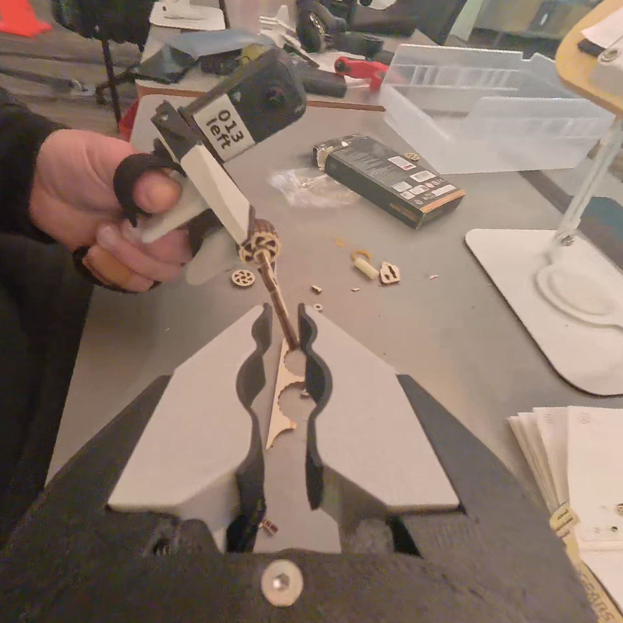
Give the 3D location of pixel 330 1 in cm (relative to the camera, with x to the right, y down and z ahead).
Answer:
(4.3, -83.5, 103.6)

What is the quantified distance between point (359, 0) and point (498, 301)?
1.054 m

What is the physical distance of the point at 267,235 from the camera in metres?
0.167

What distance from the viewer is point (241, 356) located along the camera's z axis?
0.099 m

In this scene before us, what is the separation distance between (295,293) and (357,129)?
1.329 ft

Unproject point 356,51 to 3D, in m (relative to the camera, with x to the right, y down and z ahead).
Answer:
(0.092, -0.562, 0.827)

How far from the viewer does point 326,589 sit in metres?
0.046

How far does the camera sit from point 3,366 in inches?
7.90

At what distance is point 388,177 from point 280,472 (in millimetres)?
377

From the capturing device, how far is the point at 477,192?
0.526 meters

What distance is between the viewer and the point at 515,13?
4306 millimetres

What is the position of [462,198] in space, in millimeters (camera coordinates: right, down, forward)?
(187, -139, 471)

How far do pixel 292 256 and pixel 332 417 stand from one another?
0.973ft

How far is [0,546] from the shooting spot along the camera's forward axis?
16.4cm

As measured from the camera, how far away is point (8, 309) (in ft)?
0.757

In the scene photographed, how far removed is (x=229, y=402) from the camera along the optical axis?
0.270 ft
